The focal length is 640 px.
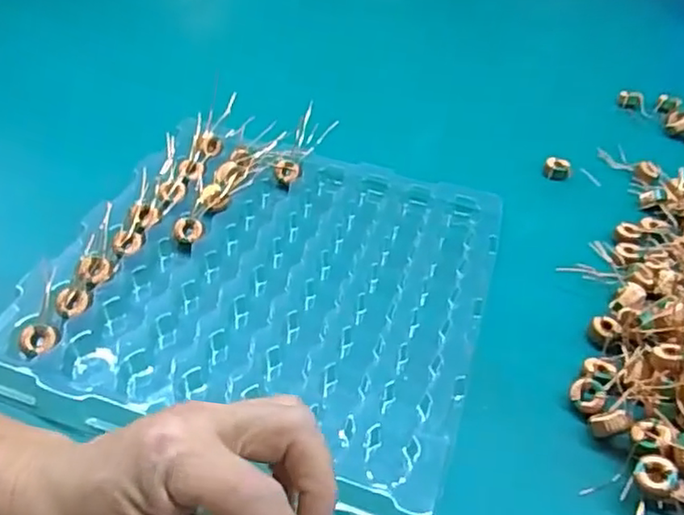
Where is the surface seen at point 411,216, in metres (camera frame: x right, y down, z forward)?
(0.057, -0.034, 0.522)

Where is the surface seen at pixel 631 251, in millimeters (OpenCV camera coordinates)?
(224, -4, 492)

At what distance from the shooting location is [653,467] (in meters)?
0.344

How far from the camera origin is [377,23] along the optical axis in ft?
3.779

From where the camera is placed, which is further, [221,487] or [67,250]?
[67,250]

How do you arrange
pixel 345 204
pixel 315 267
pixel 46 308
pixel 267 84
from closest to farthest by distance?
pixel 46 308
pixel 315 267
pixel 345 204
pixel 267 84

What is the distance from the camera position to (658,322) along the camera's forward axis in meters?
0.408

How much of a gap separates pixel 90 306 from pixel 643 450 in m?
0.342

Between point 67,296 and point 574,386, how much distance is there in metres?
0.325

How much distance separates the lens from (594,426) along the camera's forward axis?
1.238ft

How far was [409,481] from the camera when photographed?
1.138 ft

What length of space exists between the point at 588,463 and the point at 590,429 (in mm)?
22

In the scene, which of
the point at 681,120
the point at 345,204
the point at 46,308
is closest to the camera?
the point at 46,308

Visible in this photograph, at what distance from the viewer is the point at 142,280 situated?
44.1 centimetres

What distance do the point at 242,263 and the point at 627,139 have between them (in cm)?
44.0

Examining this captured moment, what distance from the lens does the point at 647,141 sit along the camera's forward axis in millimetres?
648

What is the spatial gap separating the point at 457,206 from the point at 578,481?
23.3 cm

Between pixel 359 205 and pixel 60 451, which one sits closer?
pixel 60 451

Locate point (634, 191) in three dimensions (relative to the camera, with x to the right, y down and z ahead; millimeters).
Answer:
(257, -58, 560)

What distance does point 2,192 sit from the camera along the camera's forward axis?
0.513m

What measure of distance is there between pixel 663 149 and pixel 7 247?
59.9 centimetres

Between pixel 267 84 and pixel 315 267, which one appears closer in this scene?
pixel 315 267

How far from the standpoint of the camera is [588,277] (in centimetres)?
47.0
